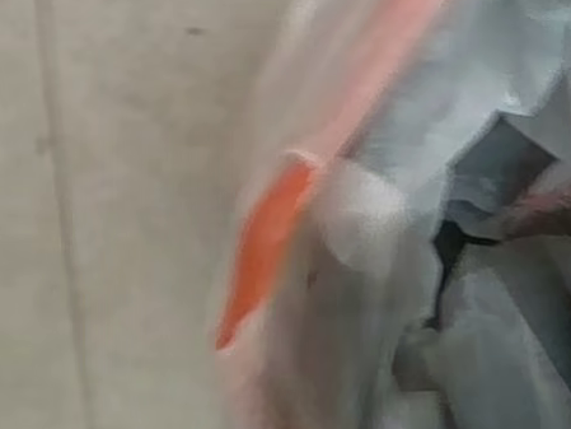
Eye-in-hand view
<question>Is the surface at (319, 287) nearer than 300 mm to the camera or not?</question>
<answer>Yes.</answer>
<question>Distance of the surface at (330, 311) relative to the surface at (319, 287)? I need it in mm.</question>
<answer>5 mm.</answer>
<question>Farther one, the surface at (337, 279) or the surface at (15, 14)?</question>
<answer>The surface at (15, 14).</answer>
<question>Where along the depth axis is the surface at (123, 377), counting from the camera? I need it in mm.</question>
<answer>487 mm.</answer>
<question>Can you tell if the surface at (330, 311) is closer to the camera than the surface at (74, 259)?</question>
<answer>Yes.</answer>
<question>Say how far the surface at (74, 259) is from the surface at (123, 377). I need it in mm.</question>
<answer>73 mm.</answer>
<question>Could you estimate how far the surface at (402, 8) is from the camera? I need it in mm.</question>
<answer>152 mm.</answer>
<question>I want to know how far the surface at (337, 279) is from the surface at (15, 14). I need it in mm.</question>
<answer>360 mm.</answer>
